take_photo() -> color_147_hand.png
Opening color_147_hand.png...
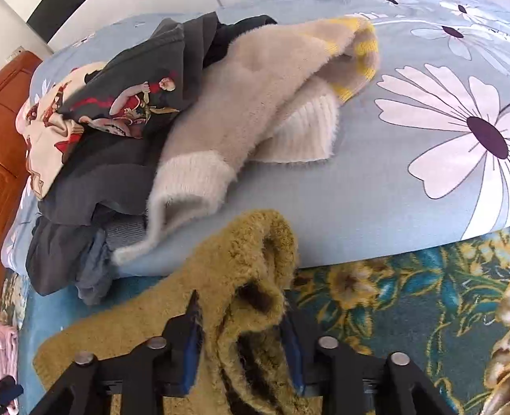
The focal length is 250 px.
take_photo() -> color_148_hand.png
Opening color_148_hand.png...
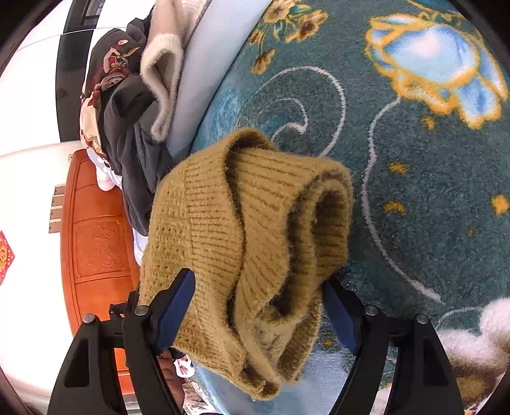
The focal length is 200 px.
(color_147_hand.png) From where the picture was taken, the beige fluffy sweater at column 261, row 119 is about 6.8 inches away.
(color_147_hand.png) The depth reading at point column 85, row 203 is 6.4 inches.
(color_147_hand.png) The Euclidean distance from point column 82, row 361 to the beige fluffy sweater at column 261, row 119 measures 7.0 inches.
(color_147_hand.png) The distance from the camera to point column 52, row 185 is 7.0 inches.
